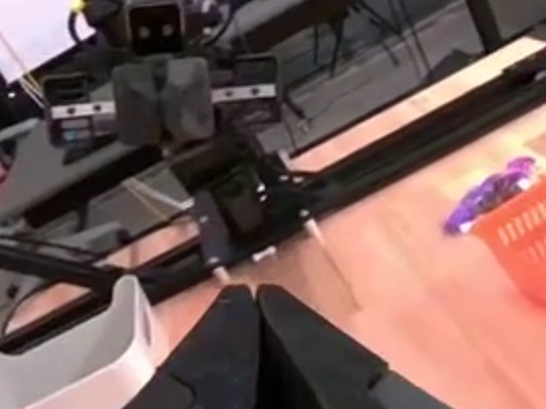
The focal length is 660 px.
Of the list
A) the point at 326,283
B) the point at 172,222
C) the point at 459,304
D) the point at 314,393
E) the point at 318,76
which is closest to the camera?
the point at 314,393

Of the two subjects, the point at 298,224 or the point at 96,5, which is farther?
the point at 298,224

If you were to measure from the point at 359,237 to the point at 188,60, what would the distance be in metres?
0.254

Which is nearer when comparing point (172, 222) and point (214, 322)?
point (214, 322)

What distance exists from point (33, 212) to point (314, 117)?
7.742ft

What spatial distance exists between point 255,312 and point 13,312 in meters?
0.855

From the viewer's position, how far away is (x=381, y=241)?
2.055 ft

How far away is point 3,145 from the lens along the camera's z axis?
117.65 inches

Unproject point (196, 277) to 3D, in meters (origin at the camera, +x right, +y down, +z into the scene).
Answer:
(-0.084, 0.079, 0.709)

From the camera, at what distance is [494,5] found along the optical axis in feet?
11.765

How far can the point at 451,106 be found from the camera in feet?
2.536

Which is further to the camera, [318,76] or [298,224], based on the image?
[318,76]

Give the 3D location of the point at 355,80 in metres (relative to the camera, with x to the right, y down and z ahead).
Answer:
(0.421, -0.648, 3.502)

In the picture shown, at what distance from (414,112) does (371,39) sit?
294.3 cm

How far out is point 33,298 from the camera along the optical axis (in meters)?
0.862

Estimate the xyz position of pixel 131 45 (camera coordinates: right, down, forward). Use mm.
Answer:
(-115, -128, 522)

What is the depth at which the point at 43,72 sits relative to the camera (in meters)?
2.990

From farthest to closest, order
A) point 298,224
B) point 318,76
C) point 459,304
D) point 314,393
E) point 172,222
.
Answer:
point 318,76 > point 172,222 > point 298,224 > point 459,304 > point 314,393

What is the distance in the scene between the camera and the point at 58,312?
0.752 meters

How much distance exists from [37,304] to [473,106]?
0.584 meters

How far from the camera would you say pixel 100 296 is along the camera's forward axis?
737 mm

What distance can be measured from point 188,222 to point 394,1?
3.010 metres

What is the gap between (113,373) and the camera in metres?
0.494
